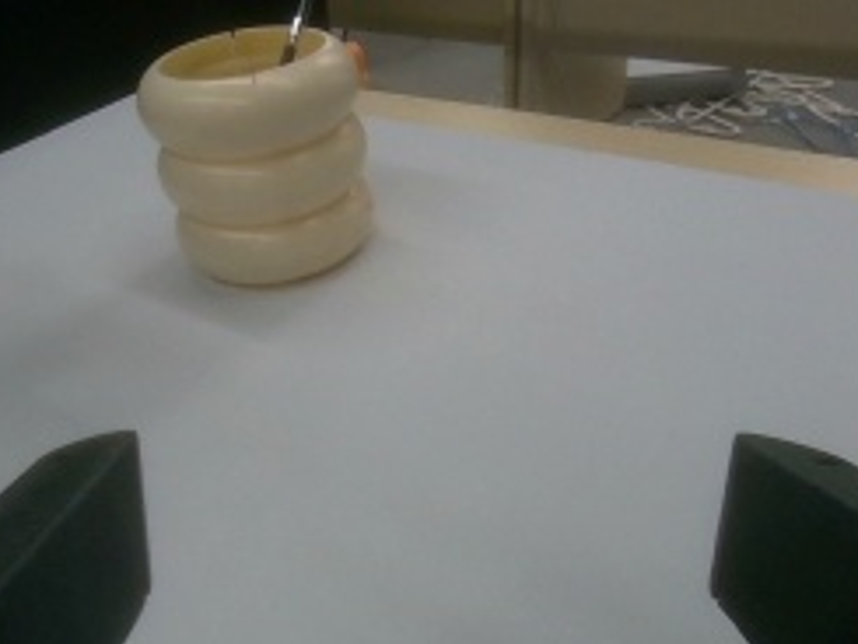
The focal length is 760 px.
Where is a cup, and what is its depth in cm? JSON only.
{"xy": [250, 117], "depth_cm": 32.3}
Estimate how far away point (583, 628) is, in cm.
21.9
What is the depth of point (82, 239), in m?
0.444
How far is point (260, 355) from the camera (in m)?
0.337
